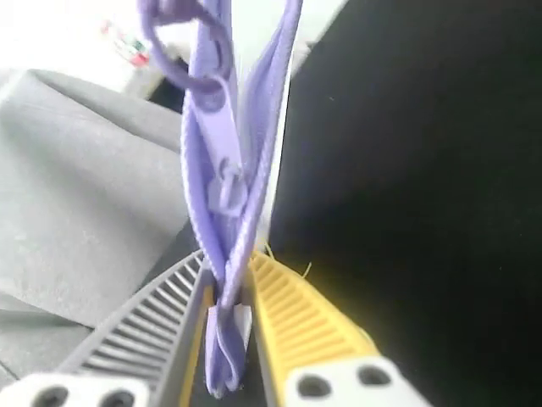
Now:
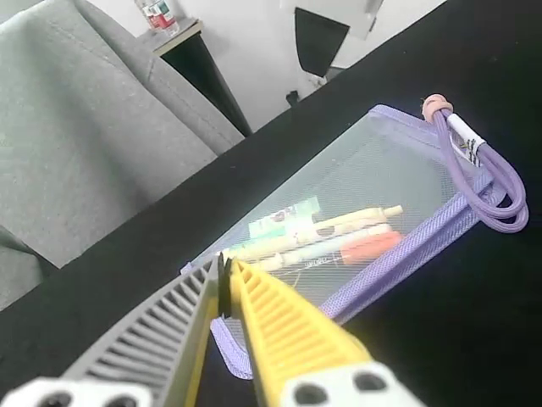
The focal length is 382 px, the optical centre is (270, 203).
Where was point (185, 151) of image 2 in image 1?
hidden
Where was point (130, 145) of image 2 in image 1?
[135, 193]
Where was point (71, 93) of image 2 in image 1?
[63, 163]
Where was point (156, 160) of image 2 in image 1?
[165, 199]
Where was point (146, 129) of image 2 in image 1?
[145, 172]
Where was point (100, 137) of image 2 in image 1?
[104, 196]
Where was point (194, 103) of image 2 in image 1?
hidden
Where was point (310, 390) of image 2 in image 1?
on the gripper
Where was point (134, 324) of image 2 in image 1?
on the gripper
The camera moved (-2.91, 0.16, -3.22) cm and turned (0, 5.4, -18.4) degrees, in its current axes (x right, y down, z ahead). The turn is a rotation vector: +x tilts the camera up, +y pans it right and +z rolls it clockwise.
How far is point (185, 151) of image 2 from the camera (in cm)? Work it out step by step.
Same point in image 1: hidden, so can't triangulate
Depth ≈ 66.7 cm
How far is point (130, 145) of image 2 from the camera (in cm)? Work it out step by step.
Same point in image 1: (135, 193)
Lens distortion: small
Without the rotation = (135, 193) rotated by (0, -5.4, 18.4) degrees = (104, 143)
Shift in x = 104 - 130 = -26 px
Pixels from centre = 104 - 270 = -166 px
Depth = (focal length * move right - pixels from centre * move ahead) / shift = (382 * (-2.91) - (-166) * (-3.22)) / (-26) = (-1111.62 - 534.52) / (-26) = -1646.14 / (-26) = 63.3 cm
